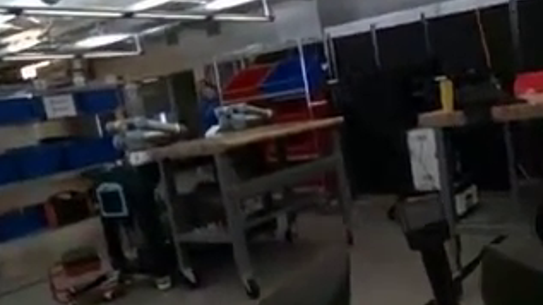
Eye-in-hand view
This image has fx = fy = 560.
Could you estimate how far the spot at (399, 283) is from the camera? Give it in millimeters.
around 3071 mm
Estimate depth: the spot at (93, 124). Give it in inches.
around 221.2 in
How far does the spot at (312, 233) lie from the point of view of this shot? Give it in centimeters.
around 434.8 cm
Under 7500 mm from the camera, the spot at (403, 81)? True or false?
true
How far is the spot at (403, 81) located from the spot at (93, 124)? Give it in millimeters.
around 2980 mm
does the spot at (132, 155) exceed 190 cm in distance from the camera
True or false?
true
